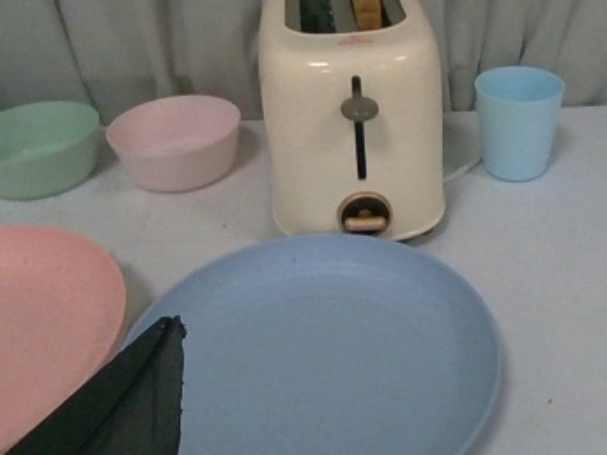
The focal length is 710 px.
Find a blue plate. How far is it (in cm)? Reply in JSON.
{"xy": [344, 353], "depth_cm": 44.7}
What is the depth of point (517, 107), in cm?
57.6
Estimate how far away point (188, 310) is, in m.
0.469
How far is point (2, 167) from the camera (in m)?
0.590
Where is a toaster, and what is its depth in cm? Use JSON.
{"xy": [347, 92], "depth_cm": 46.8}
